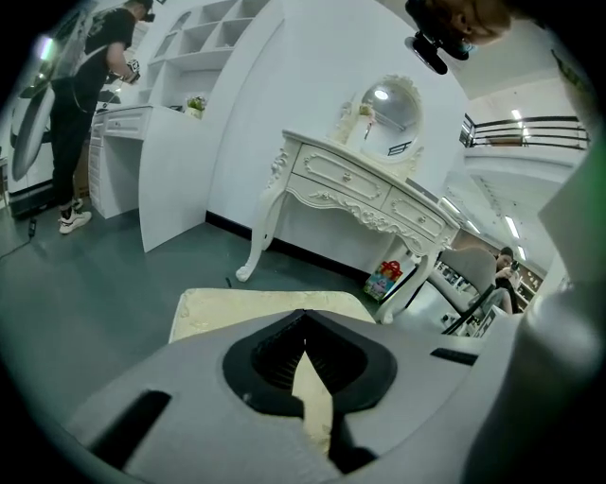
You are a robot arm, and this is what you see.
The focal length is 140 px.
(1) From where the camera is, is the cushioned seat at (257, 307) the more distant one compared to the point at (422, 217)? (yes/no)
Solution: no
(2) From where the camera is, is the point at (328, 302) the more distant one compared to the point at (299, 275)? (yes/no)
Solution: no
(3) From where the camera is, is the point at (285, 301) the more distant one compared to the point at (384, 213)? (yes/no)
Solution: no
